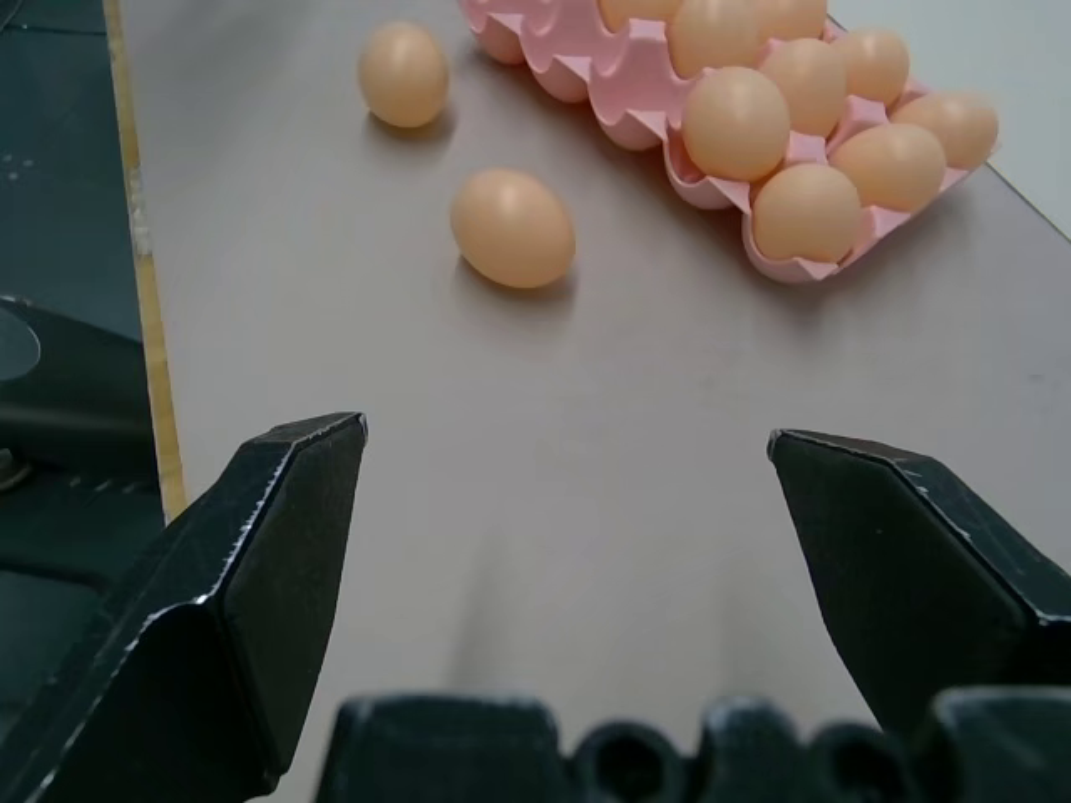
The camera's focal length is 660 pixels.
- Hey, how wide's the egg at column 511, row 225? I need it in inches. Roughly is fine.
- 2 inches.
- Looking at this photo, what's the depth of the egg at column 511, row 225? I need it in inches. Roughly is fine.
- 9 inches.
